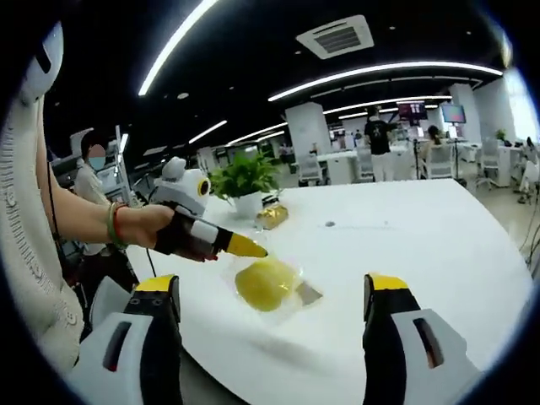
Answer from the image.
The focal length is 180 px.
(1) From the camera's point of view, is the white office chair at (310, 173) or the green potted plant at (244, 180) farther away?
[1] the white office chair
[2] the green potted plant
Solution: [1] the white office chair
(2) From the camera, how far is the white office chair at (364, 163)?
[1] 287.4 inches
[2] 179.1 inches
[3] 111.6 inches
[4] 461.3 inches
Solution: [3] 111.6 inches
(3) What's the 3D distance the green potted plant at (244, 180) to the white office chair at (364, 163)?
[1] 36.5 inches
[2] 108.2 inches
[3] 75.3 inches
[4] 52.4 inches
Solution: [2] 108.2 inches
